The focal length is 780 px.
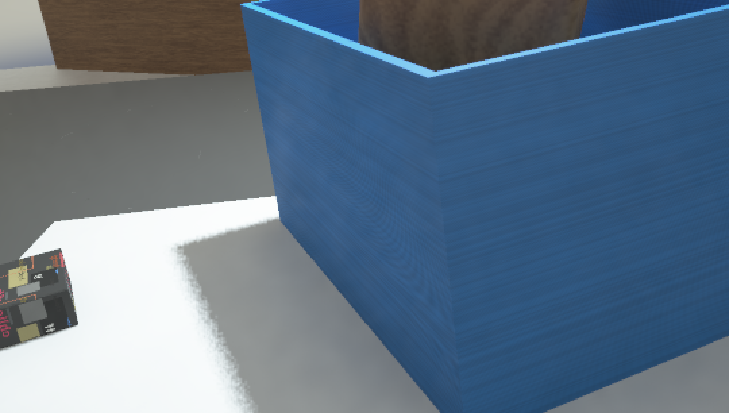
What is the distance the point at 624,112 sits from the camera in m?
0.331

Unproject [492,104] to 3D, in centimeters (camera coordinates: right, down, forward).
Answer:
(5.0, -4.0, 30.5)

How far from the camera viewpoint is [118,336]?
487 mm

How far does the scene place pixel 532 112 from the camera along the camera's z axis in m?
0.313

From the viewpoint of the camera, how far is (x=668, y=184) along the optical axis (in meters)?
0.354

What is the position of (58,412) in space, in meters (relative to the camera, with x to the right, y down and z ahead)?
(-0.161, 0.108, 0.423)

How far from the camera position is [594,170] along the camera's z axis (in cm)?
33.5

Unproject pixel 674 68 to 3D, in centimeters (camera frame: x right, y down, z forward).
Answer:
(13.4, -6.0, 33.3)

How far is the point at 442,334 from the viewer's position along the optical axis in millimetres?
349

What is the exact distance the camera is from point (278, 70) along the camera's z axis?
1.635 feet

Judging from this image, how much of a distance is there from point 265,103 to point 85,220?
220mm

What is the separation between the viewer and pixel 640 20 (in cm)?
45.5

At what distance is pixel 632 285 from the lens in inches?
14.37
